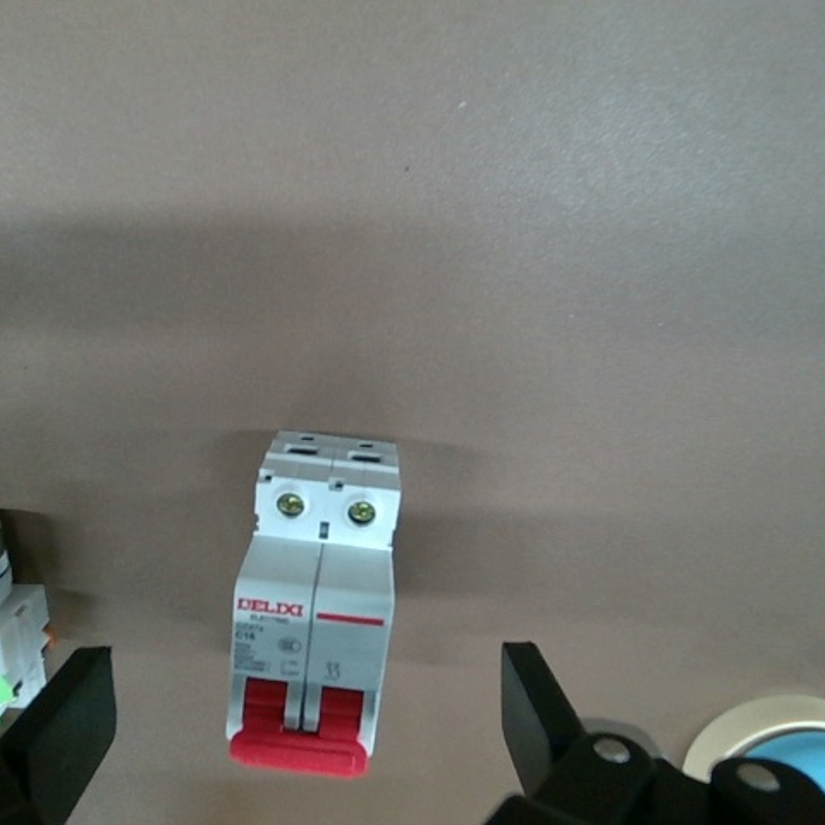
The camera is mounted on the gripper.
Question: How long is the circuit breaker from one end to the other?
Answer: About 8.9 centimetres, I think.

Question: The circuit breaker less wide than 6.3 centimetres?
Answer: yes

